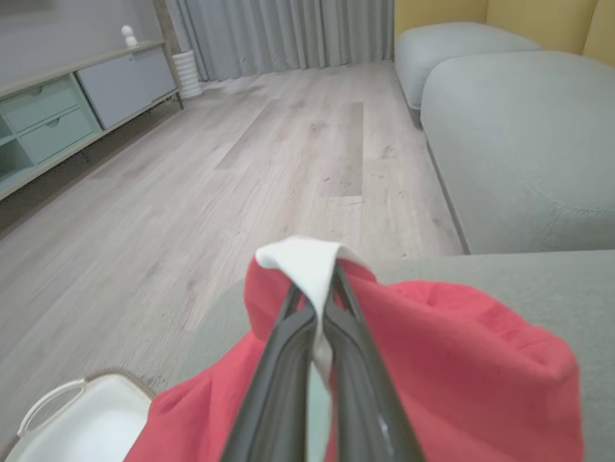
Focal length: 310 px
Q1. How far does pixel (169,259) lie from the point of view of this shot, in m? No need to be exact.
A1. About 1.06 meters.

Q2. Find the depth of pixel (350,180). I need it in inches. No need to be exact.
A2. Roughly 51 inches from the viewpoint.

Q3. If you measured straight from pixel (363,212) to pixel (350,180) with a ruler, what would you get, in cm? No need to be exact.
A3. Straight line: 23 centimeters.

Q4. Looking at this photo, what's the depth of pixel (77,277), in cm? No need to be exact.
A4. Estimated at 105 centimeters.

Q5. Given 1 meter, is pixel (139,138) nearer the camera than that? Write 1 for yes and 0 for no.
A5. 0

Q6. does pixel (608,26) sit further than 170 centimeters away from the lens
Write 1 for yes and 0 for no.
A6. 0

